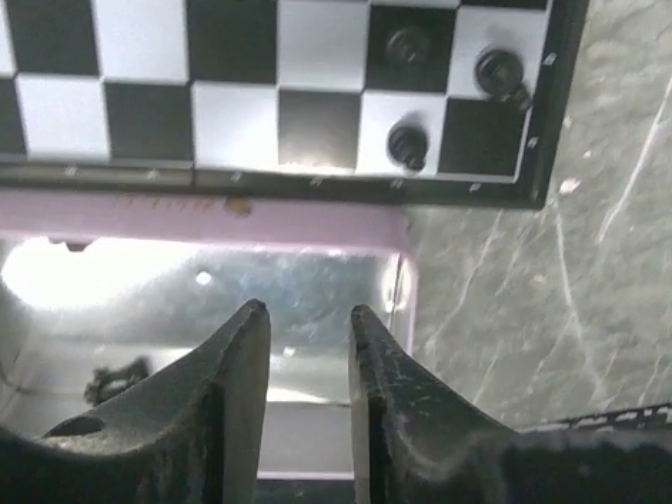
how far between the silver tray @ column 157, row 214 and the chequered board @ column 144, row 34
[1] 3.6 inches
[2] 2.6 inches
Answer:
[2] 2.6 inches
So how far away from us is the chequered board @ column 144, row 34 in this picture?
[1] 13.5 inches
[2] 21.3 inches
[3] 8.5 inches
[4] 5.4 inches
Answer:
[3] 8.5 inches
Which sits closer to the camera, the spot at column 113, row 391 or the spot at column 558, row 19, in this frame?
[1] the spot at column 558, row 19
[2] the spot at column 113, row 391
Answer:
[1] the spot at column 558, row 19
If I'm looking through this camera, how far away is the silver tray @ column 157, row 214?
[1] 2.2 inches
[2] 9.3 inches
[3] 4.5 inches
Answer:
[2] 9.3 inches
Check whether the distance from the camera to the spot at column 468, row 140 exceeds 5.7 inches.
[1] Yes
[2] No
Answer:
[1] Yes
